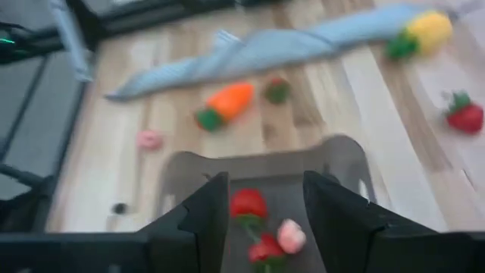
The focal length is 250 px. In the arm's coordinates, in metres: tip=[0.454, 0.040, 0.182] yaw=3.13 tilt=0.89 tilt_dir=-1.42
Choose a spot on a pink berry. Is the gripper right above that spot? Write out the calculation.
Pink berry: at (292, 237)
Spot straight below the gripper: (285, 234)
Error right in the image ~ 0.006 m
Error up in the image ~ -0.003 m
Image right, in the arm's axes = (cos(yaw), sin(yaw)) = (cos(3.13), sin(3.13)) = (-1.000, 0.012)
Image up, in the arm's axes = (-sin(yaw), cos(yaw)) = (-0.012, -1.000)
Move = error right * image right + error up * image up = 0.006 * (-1.000, 0.012) + (-0.003) * (-0.012, -1.000) = (-0.006, 0.003) m
New position = tip + move = (0.454, 0.040) + (-0.006, 0.003) = (0.448, 0.043) m
Length of the move = sqrt((-0.006)**2 + 0.003**2) = 0.007 m
Lined up (within 0.02 m)? 0.007 < 0.02, so yes
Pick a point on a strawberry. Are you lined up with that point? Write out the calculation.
Strawberry: at (465, 113)
Spot straight below the gripper: (285, 234)
Error right in the image ~ 0.206 m
Error up in the image ~ 0.118 m
Image right, in the arm's axes = (cos(yaw), sin(yaw)) = (cos(3.13), sin(3.13)) = (-1.000, 0.012)
Image up, in the arm's axes = (-sin(yaw), cos(yaw)) = (-0.012, -1.000)
Move = error right * image right + error up * image up = 0.206 * (-1.000, 0.012) + 0.118 * (-0.012, -1.000) = (-0.207, -0.116) m
New position = tip + move = (0.454, 0.040) + (-0.207, -0.116) = (0.247, -0.076) m
Length of the move = sqrt((-0.207)**2 + (-0.116)**2) = 0.237 m
Lined up (within 0.02 m)? 0.237 >= 0.02, so no
